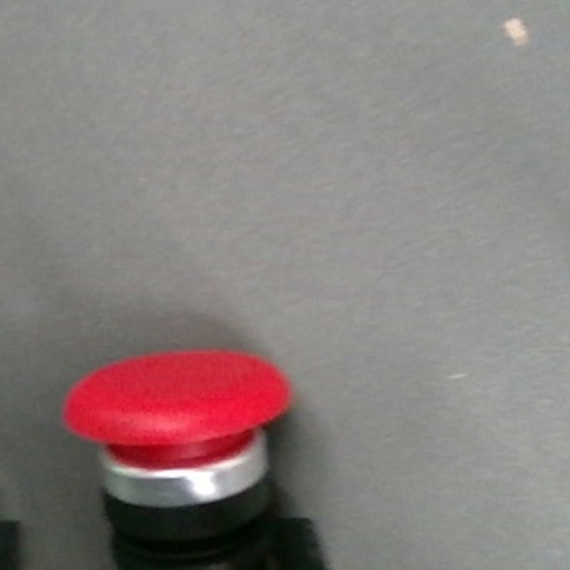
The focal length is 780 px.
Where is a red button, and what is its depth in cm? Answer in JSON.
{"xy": [169, 411], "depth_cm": 12.4}
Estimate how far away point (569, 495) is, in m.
0.155
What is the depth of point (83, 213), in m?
0.149
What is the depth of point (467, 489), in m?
0.156
